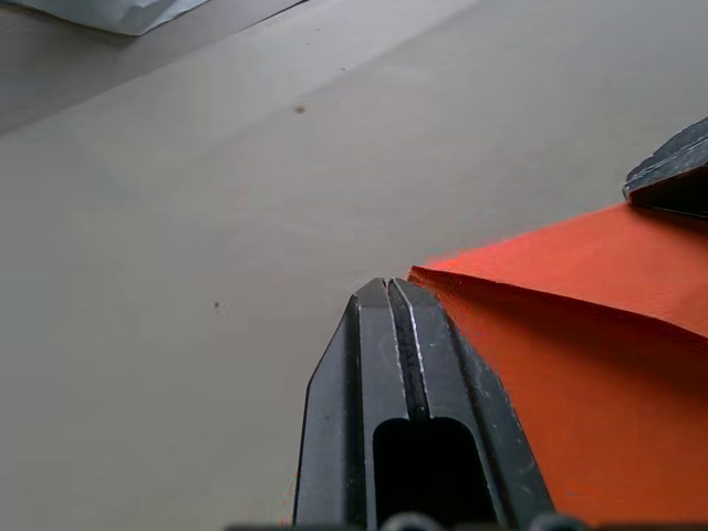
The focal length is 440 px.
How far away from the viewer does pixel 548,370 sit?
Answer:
It's 9.1 cm away.
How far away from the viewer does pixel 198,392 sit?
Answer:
It's 9.6 cm away.
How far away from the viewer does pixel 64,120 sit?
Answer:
It's 15.2 cm away.
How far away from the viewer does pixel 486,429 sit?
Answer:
It's 5.8 cm away.
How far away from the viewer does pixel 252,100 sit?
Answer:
It's 15.5 cm away.
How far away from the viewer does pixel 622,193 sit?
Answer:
It's 12.4 cm away.
